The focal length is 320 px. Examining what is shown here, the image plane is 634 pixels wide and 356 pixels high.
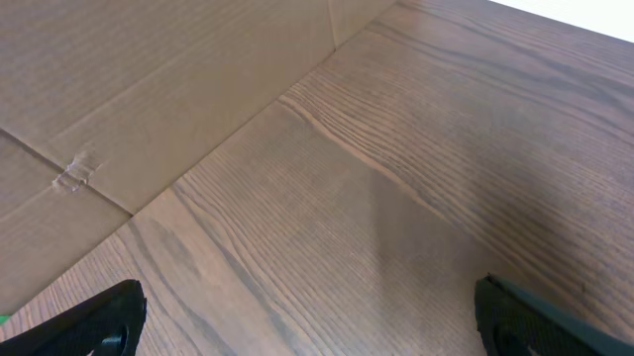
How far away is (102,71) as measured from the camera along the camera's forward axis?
0.301 m

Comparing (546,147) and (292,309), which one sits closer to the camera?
(292,309)

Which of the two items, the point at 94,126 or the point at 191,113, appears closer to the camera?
the point at 94,126

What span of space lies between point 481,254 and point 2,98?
44.3cm

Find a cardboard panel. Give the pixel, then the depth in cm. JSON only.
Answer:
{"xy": [149, 89], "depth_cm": 34.2}

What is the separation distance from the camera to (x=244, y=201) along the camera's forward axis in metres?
0.398

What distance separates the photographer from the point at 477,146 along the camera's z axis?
37.6cm

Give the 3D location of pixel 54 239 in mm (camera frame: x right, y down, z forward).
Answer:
(-299, 69, 360)

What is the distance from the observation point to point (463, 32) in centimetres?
48.1

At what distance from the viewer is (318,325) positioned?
0.308 meters

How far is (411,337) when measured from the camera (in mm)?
288

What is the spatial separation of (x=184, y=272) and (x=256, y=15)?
12.34 inches

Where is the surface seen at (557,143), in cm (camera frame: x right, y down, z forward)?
(26.7, -3.9, 35.8)

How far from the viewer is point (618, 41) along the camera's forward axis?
1.364ft

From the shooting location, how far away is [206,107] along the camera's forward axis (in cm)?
40.5

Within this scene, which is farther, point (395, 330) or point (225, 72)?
point (225, 72)

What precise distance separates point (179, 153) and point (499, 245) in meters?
0.385

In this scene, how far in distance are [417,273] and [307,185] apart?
0.524 feet
